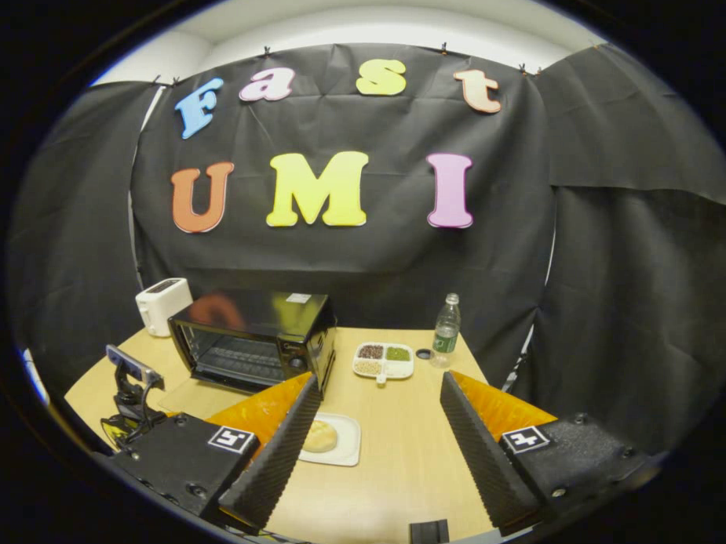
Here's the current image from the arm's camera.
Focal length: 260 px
(1) Roughly how far is the oven at column 253, row 336 from the bun at column 320, row 436 in the actual scene? Roughly is fine.
Solution: 25 centimetres
(2) Between the spot at column 416, row 153 and the spot at column 381, row 169, how far is it? Roughly is fine.
Solution: 15 centimetres
(3) Please tell me the depth of the bun at column 320, row 436 as seen from the camera. Roughly is fine.
Solution: 37 centimetres
(4) What's the range from the camera to the oven at column 253, row 336? Roughly is fine.
Solution: 43 centimetres
(5) Tell me how far into the scene the spot at column 549, row 222 sits, measured from the camera. Roughly is fine.
Solution: 76 centimetres
(6) Estimate the true distance between the spot at column 345, row 284 and the spot at column 546, row 225. Roughly is fine.
Solution: 82 centimetres
(7) What's the camera depth reading for the spot at column 467, row 132? Roughly is fine.
Solution: 73 centimetres
